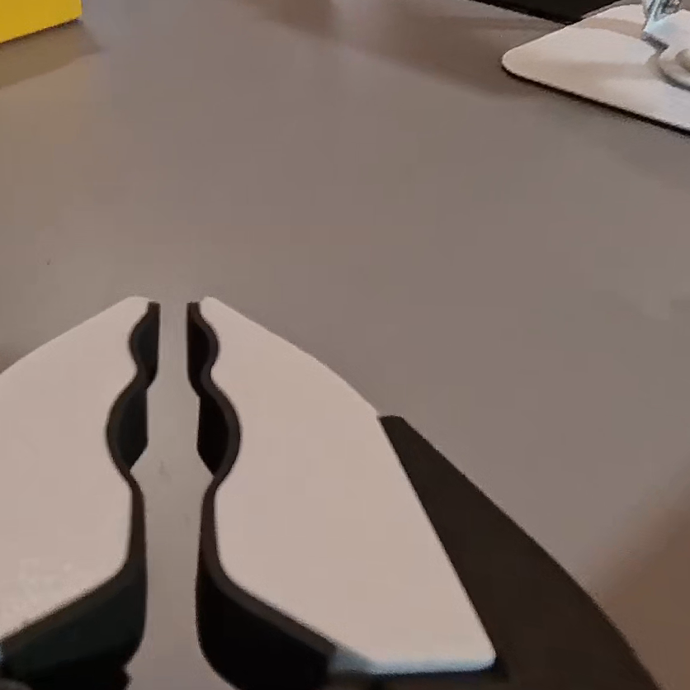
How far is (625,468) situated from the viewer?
0.241 meters

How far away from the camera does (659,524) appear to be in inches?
8.93

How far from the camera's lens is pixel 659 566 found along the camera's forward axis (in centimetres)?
21.6

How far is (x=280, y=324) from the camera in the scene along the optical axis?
27.5 cm

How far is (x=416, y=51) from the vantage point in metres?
0.495

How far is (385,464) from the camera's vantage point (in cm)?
9.2

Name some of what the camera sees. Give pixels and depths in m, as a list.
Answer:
- bare grey table [328,193]: 0.351 m

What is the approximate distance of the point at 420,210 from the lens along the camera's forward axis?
13.58 inches

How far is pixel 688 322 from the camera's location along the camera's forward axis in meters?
0.299
